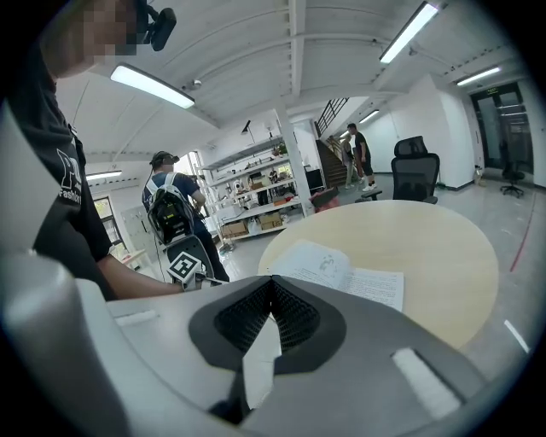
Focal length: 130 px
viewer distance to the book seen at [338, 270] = 0.33 m
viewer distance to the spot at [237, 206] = 2.79 m
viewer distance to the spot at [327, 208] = 2.22 m
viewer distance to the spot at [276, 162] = 2.45 m
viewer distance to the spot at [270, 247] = 0.68 m
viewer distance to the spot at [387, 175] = 4.15 m
